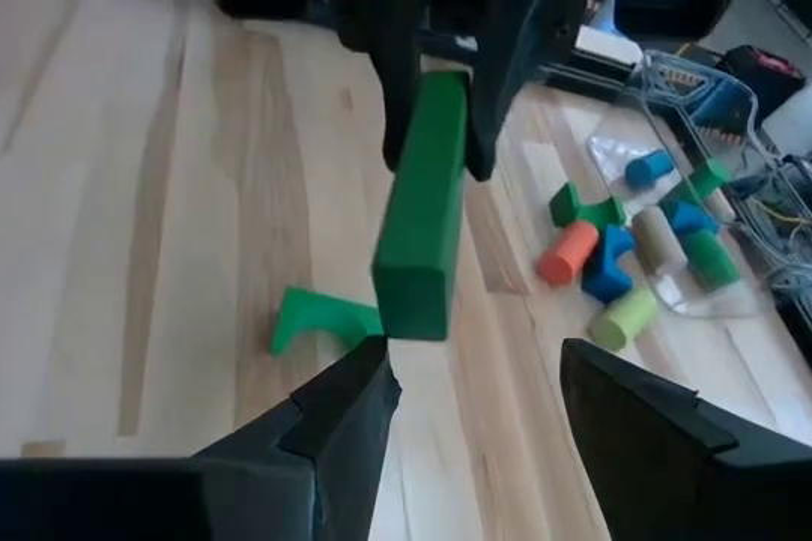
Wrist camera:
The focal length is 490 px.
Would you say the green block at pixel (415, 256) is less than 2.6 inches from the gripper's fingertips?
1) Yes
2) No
1
